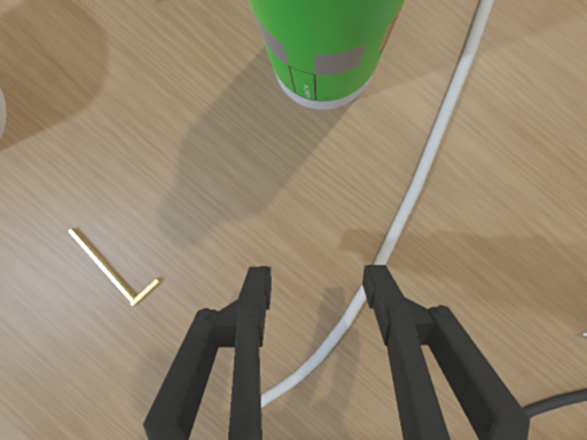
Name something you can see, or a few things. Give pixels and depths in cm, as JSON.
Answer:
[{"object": "hex key", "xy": [111, 273], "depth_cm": 19.6}]

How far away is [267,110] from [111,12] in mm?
110

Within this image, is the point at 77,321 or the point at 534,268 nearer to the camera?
the point at 534,268

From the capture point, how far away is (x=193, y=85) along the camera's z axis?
0.613 feet

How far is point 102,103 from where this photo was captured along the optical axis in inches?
7.56

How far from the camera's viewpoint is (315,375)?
19.2 centimetres

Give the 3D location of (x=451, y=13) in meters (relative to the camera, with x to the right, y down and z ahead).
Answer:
(0.085, -0.112, 0.172)

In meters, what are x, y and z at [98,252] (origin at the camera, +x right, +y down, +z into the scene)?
(-0.122, 0.020, 0.199)

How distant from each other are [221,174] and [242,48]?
73mm

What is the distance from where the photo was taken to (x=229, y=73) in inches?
7.26

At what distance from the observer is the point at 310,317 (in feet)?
0.623

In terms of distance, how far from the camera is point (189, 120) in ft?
0.618

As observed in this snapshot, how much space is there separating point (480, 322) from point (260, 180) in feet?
0.492

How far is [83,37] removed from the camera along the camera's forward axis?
190 mm

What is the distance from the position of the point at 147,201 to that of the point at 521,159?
0.705 ft

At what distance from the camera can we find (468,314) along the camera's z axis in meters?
0.182

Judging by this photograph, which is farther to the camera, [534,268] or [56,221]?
[56,221]
